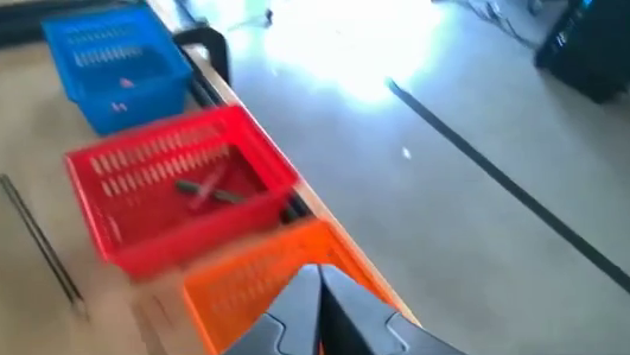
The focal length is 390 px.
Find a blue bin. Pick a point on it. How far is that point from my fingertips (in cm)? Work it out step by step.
Where the fingertips would meet: pixel (323, 279), depth ≈ 10.9 cm
Blue bin: pixel (119, 59), depth ≈ 45.7 cm
Forward = object depth - fingertip depth = 45.7 - 10.9 = 34.8 cm
Right of the fingertips ≈ -21.0 cm
Down from the fingertips ≈ -20.2 cm
Distance = sqrt(forward^2 + right^2 + down^2) = sqrt(34.8^2 + (-21.0)^2 + (-20.2)^2) = 45.4 cm
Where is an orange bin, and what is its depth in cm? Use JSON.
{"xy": [254, 285], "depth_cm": 27.8}
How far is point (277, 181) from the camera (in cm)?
32.1
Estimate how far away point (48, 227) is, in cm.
31.7
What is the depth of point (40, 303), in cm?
27.8
